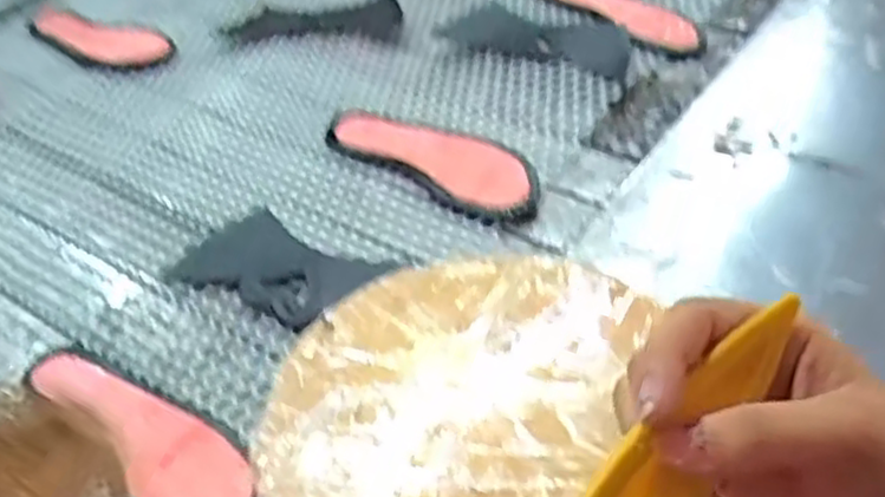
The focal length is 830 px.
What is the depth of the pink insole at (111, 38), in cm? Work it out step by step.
Edge pixels: (28, 26), (171, 57)
Real size ≈ 17.0 cm
Apparent size = √((171 - 28)² + (57 - 26)²) = 146 px
Distance from the camera = focal length × real size / apparent size = 830 × 17.0 / 146 = 96.6 cm
